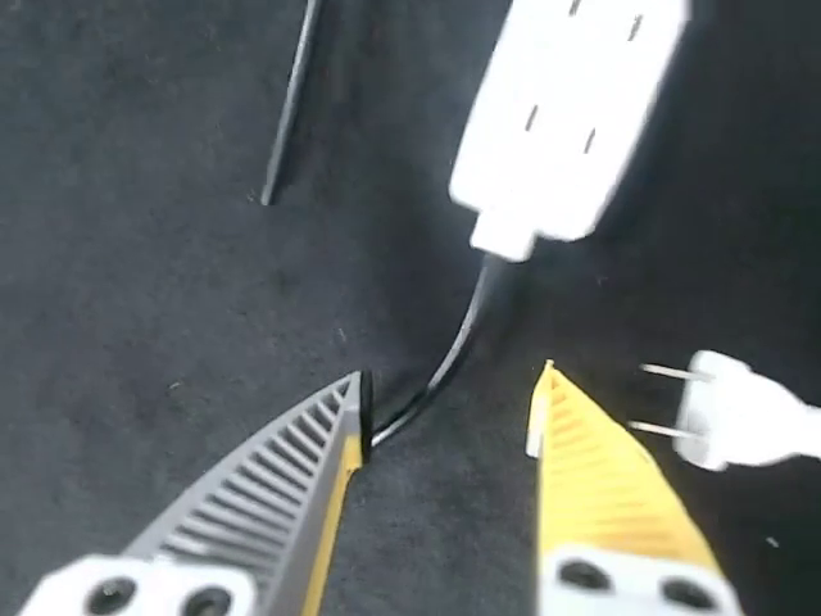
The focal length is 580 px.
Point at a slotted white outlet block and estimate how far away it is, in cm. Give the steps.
Pixel: (571, 109)
Edges: (481, 85), (637, 145)
Apparent size = sqrt((637 - 481)^2 + (145 - 85)^2) = 167 px
True size: about 3.2 cm
Depth = focal length * true size / apparent size = 580 * 3.2 / 167 = 11.1 cm
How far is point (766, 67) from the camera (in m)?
0.12
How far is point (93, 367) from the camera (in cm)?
15.1
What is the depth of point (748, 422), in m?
0.13
